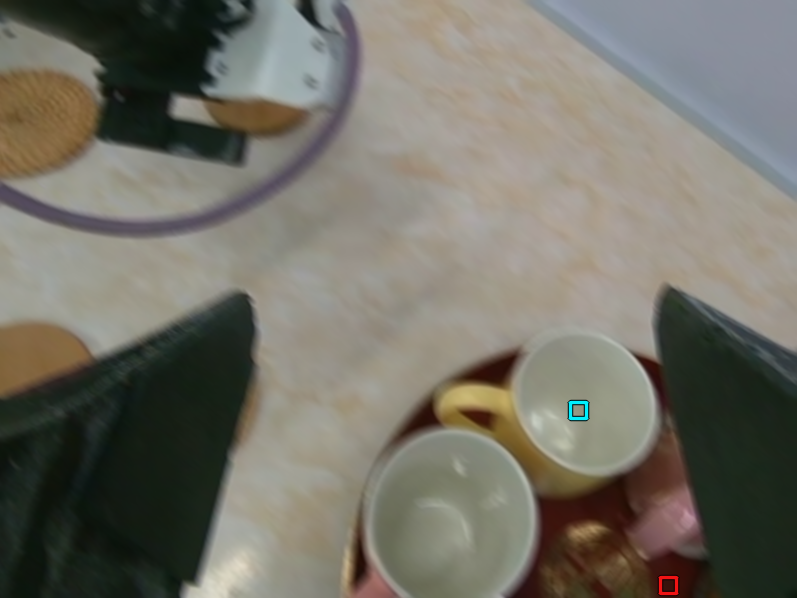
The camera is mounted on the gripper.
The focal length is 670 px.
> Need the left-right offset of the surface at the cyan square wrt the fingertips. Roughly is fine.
70 millimeters right
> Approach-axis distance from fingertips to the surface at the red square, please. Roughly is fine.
9 millimeters
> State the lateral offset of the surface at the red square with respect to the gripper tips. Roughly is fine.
123 millimeters right
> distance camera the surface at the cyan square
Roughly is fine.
427 millimeters
